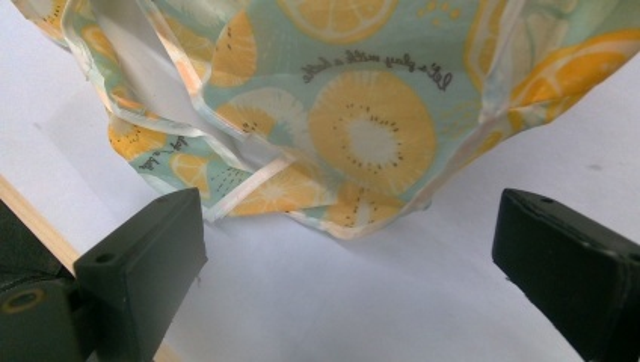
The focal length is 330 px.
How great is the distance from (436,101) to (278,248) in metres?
0.111

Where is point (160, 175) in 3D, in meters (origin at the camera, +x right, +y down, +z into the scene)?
(-0.081, -0.002, 0.167)

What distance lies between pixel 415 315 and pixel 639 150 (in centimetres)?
13.3

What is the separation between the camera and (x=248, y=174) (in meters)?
0.166

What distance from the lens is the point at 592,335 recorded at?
0.064 m

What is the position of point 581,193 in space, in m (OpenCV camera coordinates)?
(0.126, 0.006, 0.157)

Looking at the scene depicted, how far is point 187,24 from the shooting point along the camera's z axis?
12.6 cm

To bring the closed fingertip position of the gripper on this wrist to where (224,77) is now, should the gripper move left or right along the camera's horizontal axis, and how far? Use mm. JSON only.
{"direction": "left", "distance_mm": 43}

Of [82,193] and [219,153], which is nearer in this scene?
[219,153]

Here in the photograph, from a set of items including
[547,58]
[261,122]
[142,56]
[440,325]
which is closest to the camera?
[547,58]

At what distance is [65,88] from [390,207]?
0.668ft

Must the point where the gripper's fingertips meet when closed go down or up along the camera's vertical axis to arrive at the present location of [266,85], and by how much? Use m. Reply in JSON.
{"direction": "up", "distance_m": 0.040}

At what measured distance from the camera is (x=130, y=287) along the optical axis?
0.058 metres

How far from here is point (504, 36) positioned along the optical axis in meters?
0.077

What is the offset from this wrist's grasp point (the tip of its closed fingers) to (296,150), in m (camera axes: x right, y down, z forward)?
(-0.018, -0.019, 0.022)

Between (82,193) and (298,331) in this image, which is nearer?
(298,331)

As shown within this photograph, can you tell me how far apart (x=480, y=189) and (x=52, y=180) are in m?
0.242

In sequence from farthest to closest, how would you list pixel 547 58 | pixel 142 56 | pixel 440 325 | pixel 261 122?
pixel 142 56
pixel 440 325
pixel 261 122
pixel 547 58

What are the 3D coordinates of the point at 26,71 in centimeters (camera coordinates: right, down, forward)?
(-18.1, -6.7, 20.1)

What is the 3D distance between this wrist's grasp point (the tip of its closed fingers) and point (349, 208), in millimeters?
46

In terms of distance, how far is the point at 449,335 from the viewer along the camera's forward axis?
0.521ft

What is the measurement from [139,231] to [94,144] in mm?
159

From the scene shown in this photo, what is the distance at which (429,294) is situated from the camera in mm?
162

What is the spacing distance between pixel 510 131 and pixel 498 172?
0.268ft

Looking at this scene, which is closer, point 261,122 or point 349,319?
point 261,122

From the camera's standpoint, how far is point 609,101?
0.523 ft

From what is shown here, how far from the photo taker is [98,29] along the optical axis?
0.178m
